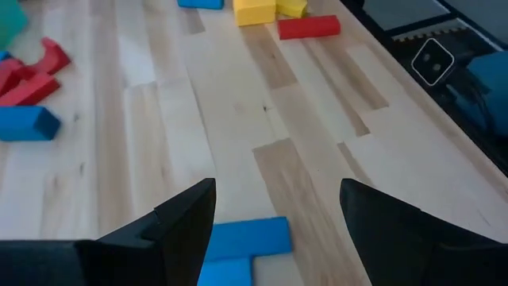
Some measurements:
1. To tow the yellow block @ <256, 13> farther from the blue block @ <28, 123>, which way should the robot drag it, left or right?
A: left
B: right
B
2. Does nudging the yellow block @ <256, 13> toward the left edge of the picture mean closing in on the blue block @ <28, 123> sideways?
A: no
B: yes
B
